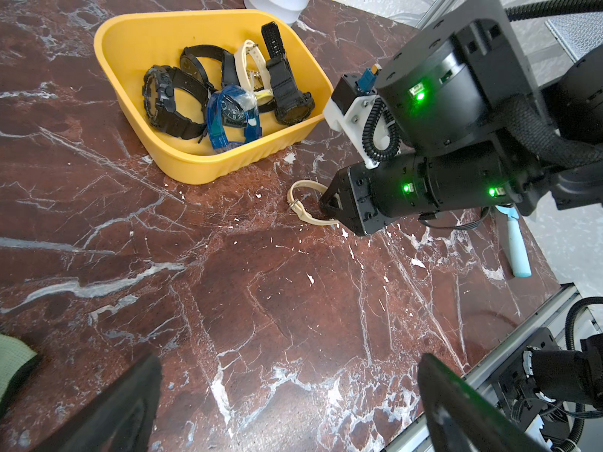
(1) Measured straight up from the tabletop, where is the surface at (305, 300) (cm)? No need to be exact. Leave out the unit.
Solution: 0
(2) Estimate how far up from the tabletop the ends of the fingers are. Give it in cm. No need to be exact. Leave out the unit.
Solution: 17
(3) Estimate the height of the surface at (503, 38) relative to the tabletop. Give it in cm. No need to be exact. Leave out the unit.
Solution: 23
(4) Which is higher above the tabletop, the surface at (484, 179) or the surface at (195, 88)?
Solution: surface at (484, 179)
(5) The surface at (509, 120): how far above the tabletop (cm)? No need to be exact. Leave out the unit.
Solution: 21
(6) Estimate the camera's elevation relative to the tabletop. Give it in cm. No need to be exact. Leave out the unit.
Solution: 26
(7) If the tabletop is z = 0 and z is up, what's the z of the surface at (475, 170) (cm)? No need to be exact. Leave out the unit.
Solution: 18
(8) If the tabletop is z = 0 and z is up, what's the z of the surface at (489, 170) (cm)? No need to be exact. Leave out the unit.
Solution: 19
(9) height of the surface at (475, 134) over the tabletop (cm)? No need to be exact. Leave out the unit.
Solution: 20
